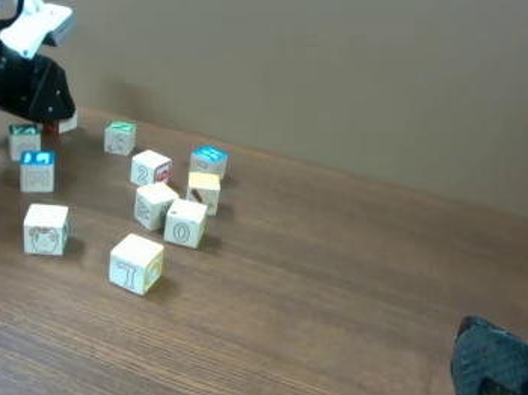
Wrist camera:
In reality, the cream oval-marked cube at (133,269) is 41 mm wide.
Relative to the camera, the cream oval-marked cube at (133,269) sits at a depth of 358 mm.
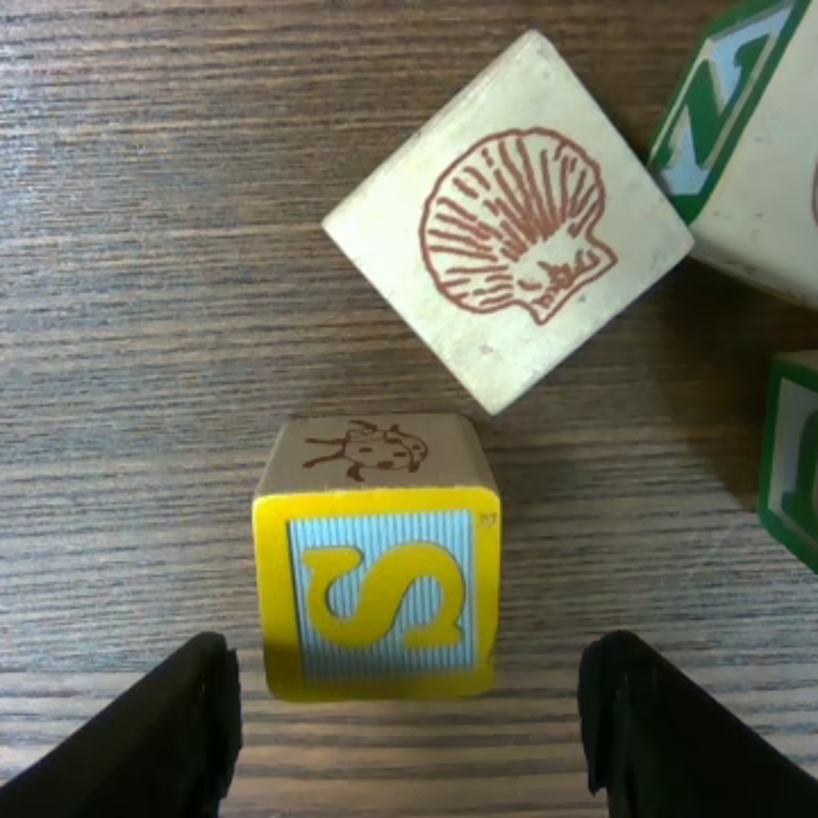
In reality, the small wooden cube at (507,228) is 29 mm wide.
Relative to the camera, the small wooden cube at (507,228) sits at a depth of 79 mm.
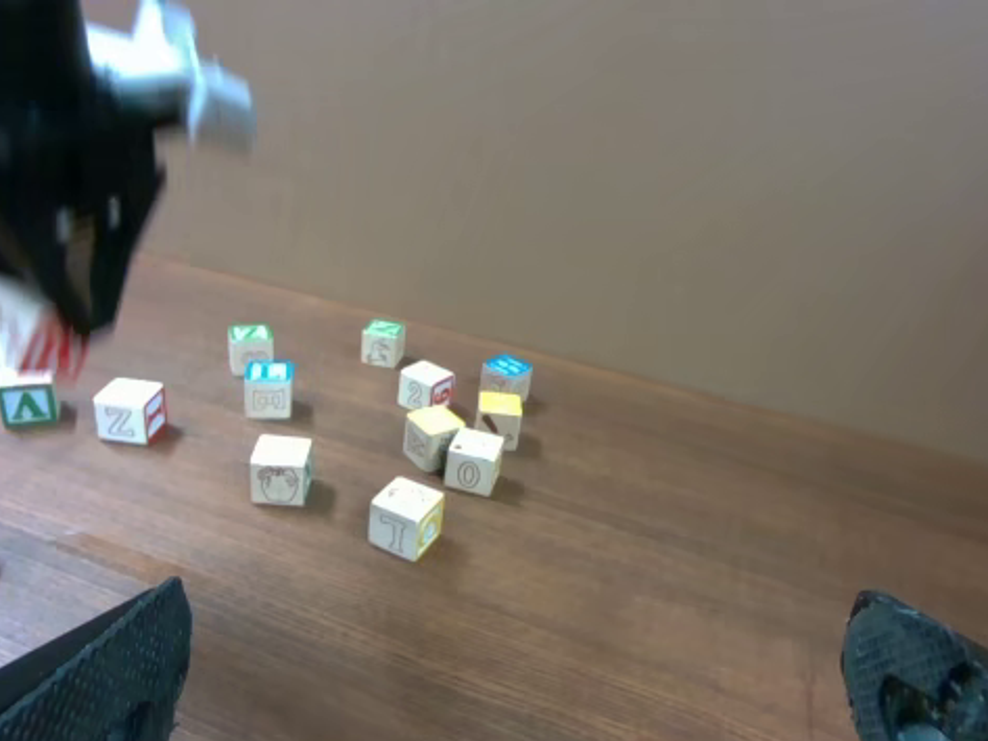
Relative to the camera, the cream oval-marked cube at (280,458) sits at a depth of 385 mm.
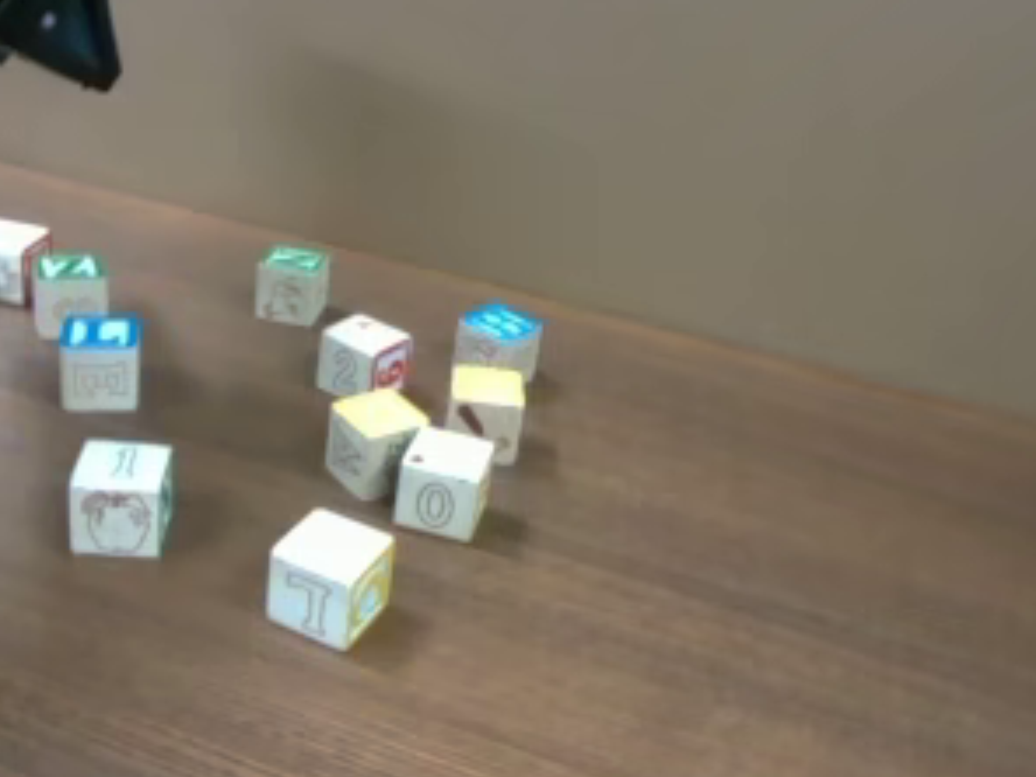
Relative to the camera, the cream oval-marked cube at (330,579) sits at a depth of 355 mm.
